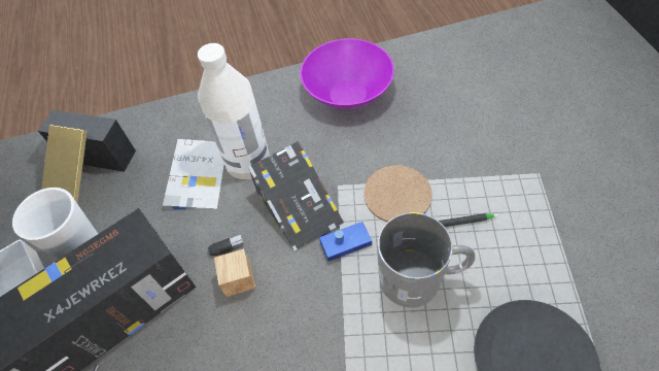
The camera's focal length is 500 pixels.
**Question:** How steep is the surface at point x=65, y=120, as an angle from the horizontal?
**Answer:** 0 degrees

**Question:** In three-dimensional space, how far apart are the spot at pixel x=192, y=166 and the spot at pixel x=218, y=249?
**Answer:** 0.150 m

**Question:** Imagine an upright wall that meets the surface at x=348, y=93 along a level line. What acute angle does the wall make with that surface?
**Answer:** 90 degrees

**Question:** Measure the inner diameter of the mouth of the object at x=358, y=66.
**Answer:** 0.136 m

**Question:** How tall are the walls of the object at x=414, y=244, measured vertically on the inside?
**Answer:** 0.086 m

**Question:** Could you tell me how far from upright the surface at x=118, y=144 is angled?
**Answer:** 0 degrees

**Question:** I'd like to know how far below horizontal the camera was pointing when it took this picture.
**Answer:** 56 degrees

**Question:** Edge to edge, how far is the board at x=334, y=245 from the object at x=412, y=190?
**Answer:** 0.022 m

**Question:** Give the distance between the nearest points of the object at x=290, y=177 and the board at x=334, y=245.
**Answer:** 0.006 m

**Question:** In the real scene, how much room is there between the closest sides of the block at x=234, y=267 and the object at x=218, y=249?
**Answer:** 0.020 m

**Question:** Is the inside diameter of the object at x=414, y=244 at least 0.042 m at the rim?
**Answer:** Yes

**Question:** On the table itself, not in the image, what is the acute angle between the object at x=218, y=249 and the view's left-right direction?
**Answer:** 21 degrees

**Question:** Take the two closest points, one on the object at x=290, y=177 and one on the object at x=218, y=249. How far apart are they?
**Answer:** 0.049 m

